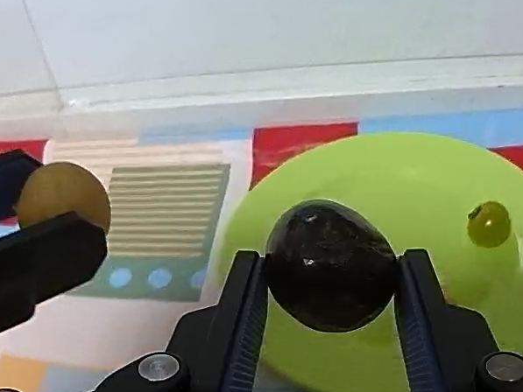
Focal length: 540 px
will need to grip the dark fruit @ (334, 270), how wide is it Approx. 2.9 centimetres.
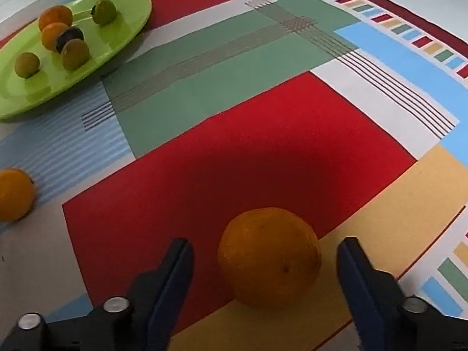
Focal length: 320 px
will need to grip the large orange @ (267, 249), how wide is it Approx. 3.7 centimetres.
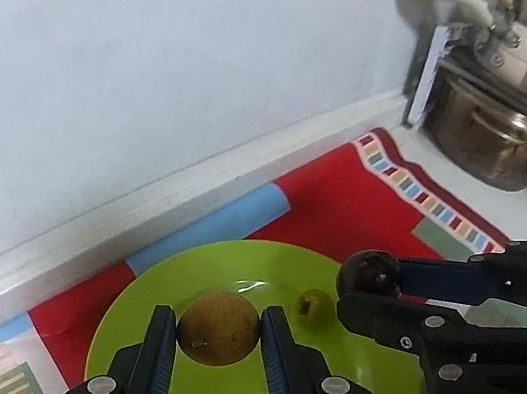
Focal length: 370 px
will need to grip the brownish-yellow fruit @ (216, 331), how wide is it Approx. 2.6 centimetres.
